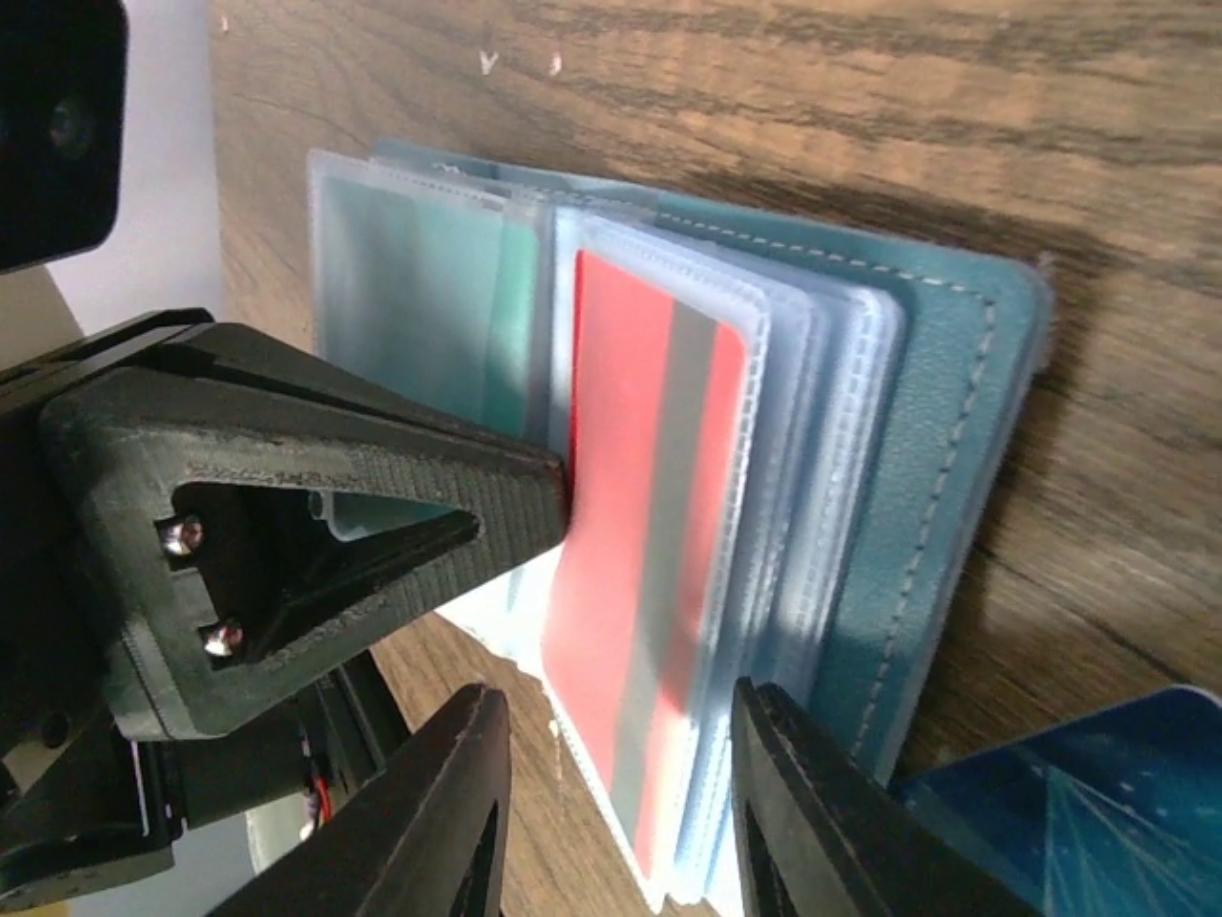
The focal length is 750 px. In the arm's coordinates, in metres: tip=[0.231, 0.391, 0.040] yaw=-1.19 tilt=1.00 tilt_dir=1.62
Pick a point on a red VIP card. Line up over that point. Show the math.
Red VIP card: pixel (659, 367)
Spot straight below the gripper: (686, 704)
Gap right in the picture ≈ -0.006 m
Gap up in the picture ≈ 0.046 m
Picture right, in the arm's axes = (cos(yaw), sin(yaw)) = (cos(-1.19), sin(-1.19)) = (0.372, -0.928)
Picture up, in the arm's axes = (-sin(yaw), cos(yaw)) = (0.928, 0.372)
Move = gap right × picture right + gap up × picture up = -0.006 × (0.372, -0.928) + 0.046 × (0.928, 0.372) = (0.040, 0.023) m
New position = tip + move = (0.231, 0.391) + (0.040, 0.023) = (0.271, 0.414) m
Distance to move = √(0.040² + 0.023²) = 0.046 m
Lined up to begin with (within 0.02 m)? 0.046 ≥ 0.02, so no
